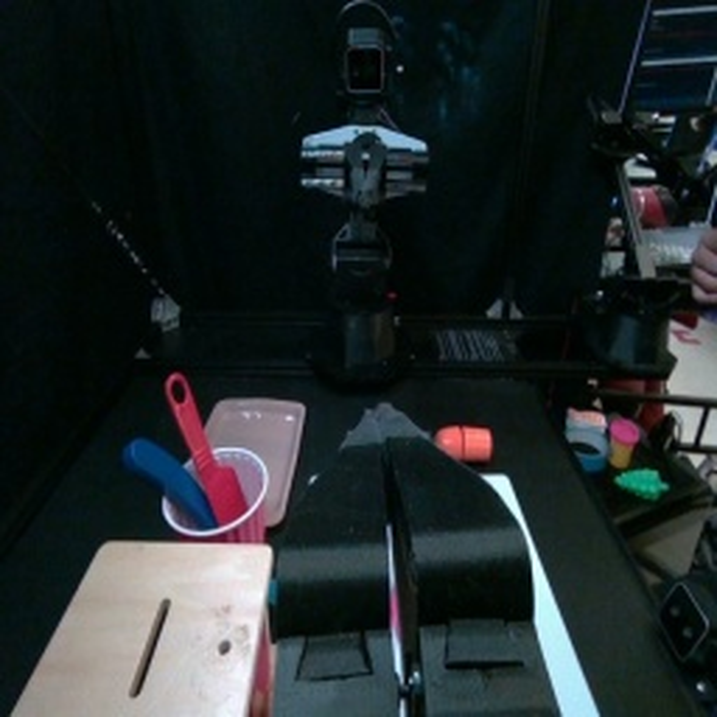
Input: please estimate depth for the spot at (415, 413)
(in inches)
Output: Roughly 25.0in.
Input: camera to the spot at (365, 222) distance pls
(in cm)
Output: It's roughly 61.4cm from the lens.
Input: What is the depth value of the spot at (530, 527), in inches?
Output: Its depth is about 19.1in.
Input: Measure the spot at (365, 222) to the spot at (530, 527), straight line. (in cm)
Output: 36.3cm or so.
